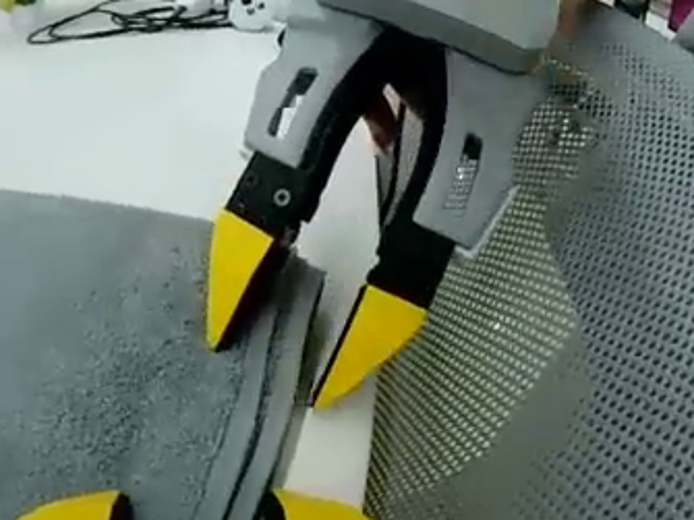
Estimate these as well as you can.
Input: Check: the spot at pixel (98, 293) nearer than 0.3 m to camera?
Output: Yes
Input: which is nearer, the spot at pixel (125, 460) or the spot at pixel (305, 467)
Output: spot at pixel (125, 460)
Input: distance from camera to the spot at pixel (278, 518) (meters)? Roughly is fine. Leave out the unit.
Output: 0.09
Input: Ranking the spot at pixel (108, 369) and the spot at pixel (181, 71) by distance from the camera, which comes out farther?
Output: spot at pixel (181, 71)
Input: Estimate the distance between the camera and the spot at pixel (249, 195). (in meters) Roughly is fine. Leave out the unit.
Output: 0.14
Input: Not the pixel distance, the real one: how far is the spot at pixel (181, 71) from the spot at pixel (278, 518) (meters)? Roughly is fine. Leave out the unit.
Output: 0.40
